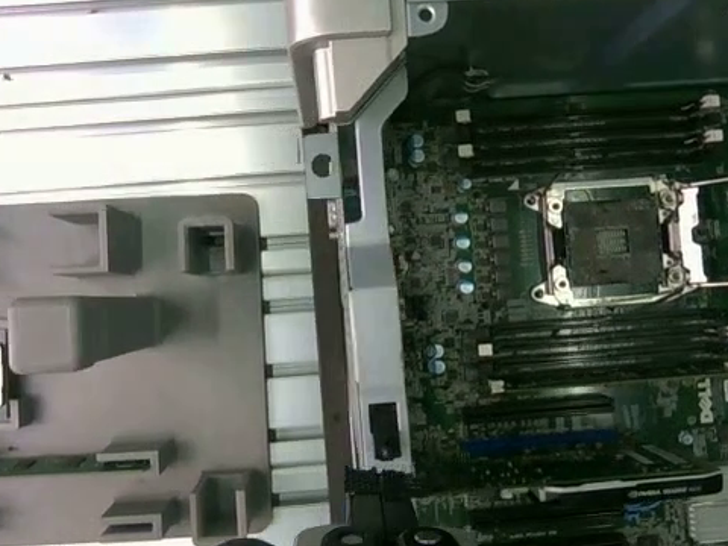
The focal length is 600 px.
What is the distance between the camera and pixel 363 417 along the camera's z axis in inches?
8.13

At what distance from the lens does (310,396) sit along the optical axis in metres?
0.37

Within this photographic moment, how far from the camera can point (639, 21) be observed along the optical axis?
25.9cm

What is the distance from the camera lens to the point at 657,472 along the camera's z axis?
0.29m

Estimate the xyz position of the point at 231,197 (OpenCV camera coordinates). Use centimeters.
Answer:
(-8.2, -4.6, 36.9)

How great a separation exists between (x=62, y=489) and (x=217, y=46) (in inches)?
11.40

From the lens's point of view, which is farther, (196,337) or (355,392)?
(196,337)

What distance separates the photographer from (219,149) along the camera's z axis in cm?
37.3

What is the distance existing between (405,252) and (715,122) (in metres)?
0.20

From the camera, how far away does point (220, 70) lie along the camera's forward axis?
37.5 cm

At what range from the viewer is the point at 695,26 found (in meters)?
0.28

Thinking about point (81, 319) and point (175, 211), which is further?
point (175, 211)

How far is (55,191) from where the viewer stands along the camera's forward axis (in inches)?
14.45

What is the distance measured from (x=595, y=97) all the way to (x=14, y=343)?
0.34 metres

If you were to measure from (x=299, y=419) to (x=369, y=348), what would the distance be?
0.18 metres

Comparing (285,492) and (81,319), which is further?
(285,492)

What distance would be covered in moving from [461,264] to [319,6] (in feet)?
0.60

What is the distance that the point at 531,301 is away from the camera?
0.36 metres

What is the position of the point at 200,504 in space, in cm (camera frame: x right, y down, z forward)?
(-9.0, 12.8, 32.8)

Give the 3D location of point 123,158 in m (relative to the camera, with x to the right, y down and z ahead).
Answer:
(-0.151, -0.072, 0.370)
